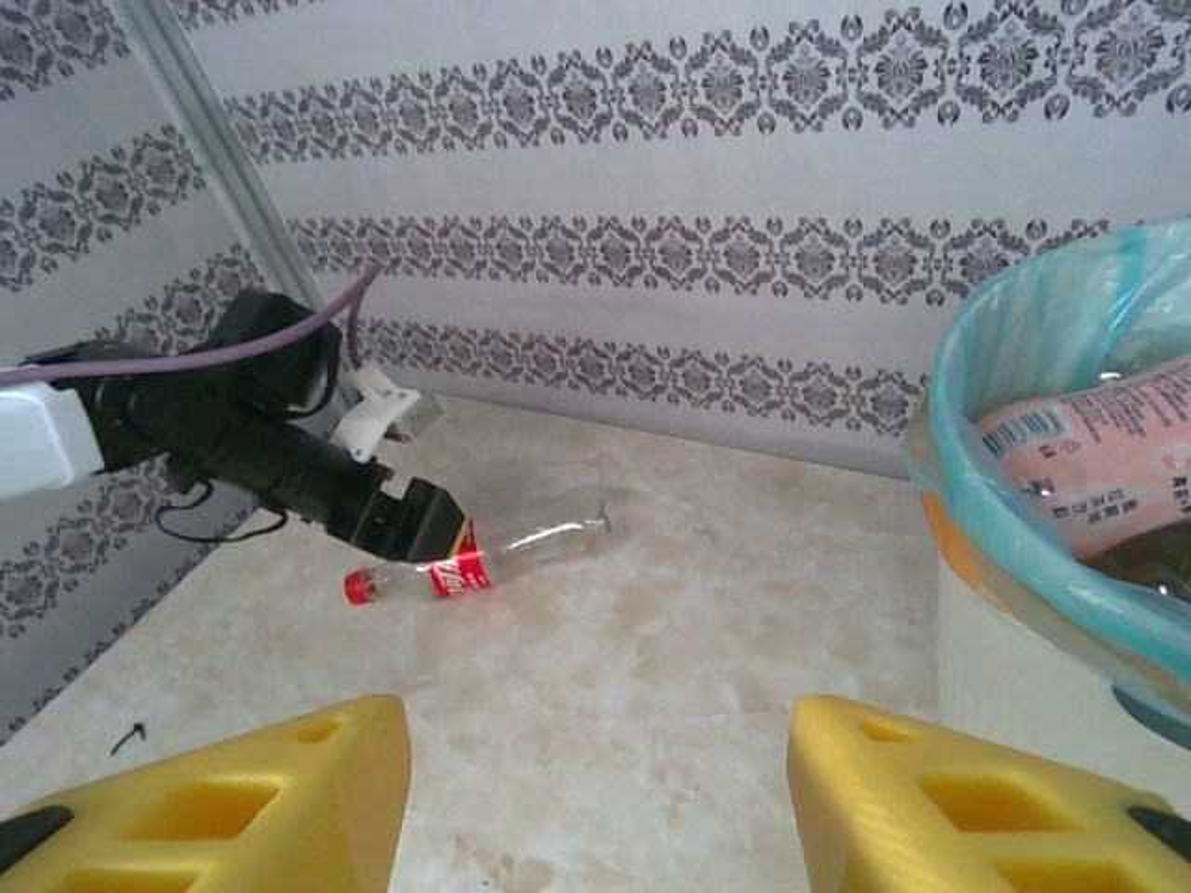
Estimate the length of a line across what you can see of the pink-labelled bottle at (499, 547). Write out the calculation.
Physical size: about 24.0 cm
Endpoints: (347, 594), (607, 514)
Apparent size = sqrt((607 - 347)^2 + (594 - 514)^2) = 272 px
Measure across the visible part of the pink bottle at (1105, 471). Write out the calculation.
Physical size: about 6.2 cm
Endpoints: (1083, 391), (1124, 539)
Apparent size = sqrt((1124 - 1083)^2 + (539 - 391)^2) = 154 px
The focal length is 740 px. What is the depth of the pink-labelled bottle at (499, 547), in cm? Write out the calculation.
Distance = focal length * physical size / apparent size = 740 * 24.0 / 272 = 65.3 cm
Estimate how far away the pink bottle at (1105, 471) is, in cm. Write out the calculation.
Distance = focal length * physical size / apparent size = 740 * 6.2 / 154 = 29.8 cm
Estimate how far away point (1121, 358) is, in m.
0.36
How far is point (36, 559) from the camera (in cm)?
71.4
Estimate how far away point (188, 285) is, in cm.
80.0
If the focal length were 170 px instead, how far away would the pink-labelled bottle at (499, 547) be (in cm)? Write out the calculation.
Distance = focal length * physical size / apparent size = 170 * 24.0 / 272 = 15.0 cm
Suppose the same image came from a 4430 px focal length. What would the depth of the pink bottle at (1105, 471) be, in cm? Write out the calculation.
Distance = focal length * physical size / apparent size = 4430 * 6.2 / 154 = 178.4 cm
